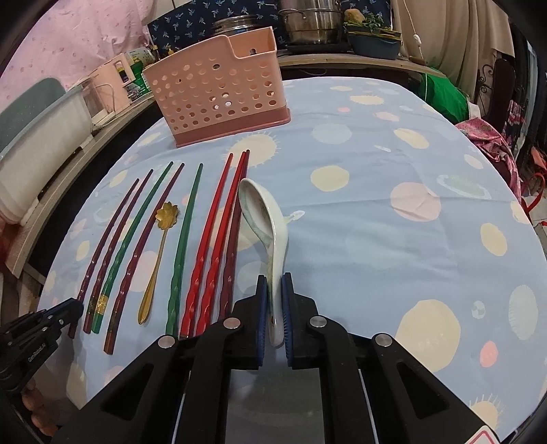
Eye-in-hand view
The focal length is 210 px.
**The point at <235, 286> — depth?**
approximately 137 mm

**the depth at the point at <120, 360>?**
approximately 110 mm

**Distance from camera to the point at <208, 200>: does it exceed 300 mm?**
no

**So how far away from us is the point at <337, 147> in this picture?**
approximately 208 mm

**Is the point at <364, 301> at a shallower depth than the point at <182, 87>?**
yes

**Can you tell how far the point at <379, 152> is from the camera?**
approximately 193 mm

